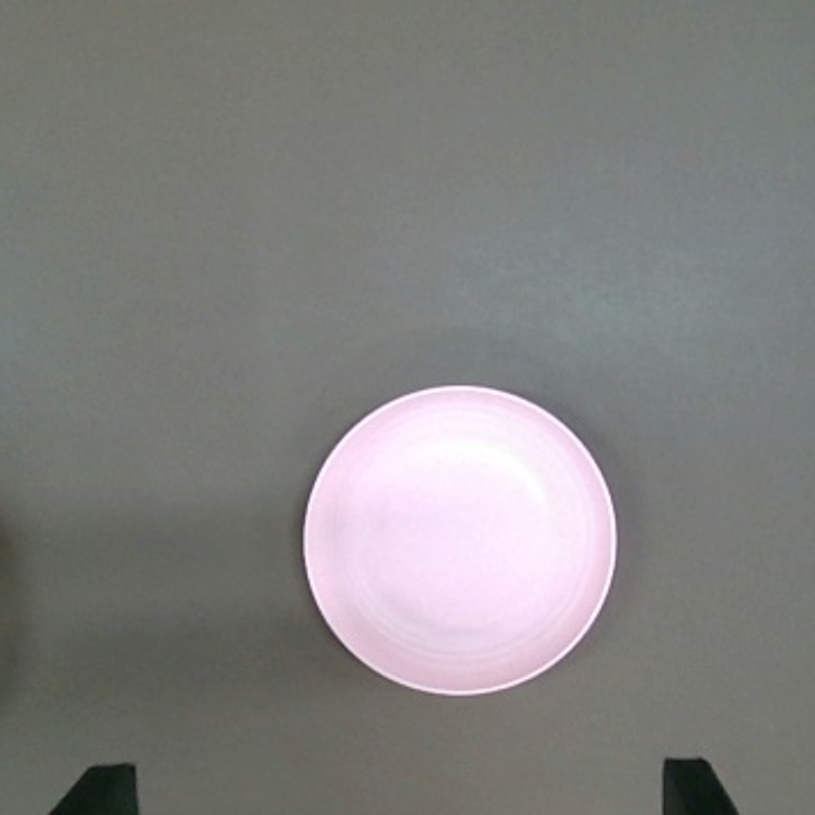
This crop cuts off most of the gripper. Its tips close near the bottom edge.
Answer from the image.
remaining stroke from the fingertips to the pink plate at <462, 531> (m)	0.41
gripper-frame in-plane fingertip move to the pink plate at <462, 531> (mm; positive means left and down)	[-16, 39]
